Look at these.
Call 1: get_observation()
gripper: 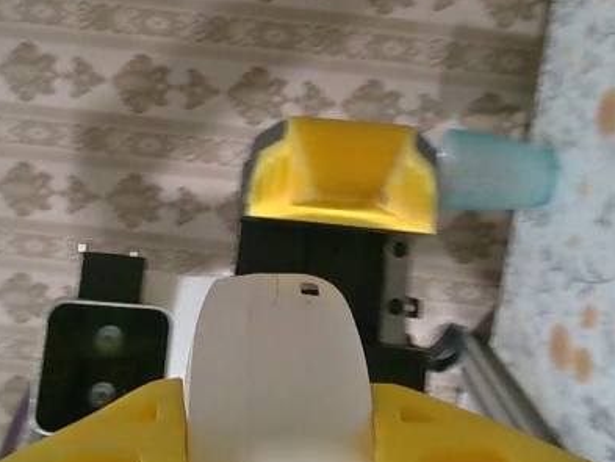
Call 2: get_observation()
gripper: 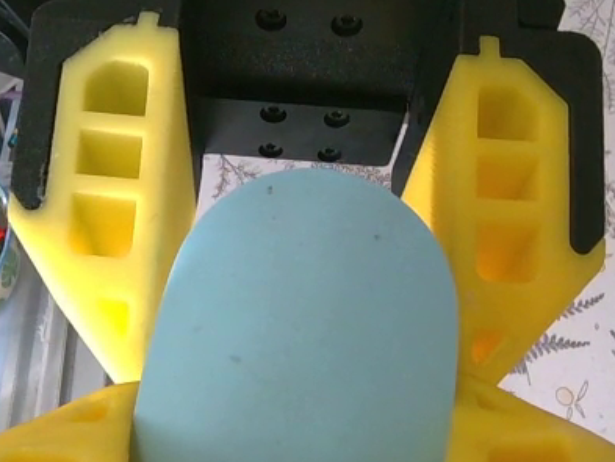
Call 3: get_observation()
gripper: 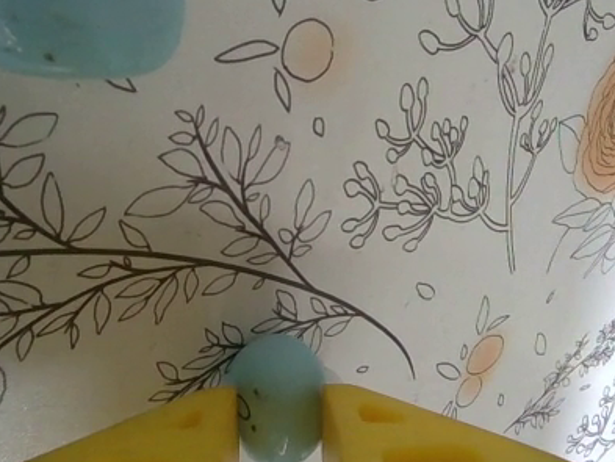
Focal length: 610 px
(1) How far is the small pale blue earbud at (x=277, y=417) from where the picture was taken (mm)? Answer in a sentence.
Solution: The depth is 93 millimetres.
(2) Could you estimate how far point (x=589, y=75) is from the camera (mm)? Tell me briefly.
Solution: Roughly 129 millimetres.
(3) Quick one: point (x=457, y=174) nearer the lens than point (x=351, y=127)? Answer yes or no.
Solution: No.
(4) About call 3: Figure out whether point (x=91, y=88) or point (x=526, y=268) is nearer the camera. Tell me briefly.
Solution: Closer: point (x=91, y=88)
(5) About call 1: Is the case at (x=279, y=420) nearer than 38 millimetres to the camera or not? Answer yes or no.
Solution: No.
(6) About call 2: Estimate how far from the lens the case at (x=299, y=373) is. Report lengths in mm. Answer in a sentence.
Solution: I'd say 76 millimetres.
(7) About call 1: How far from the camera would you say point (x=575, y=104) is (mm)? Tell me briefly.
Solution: 554 millimetres or so.
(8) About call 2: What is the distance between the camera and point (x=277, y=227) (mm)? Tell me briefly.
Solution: Around 84 millimetres.
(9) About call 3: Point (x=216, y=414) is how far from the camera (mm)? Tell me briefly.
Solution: Depth: 82 millimetres.
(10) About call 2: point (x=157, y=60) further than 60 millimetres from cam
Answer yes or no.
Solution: Yes.
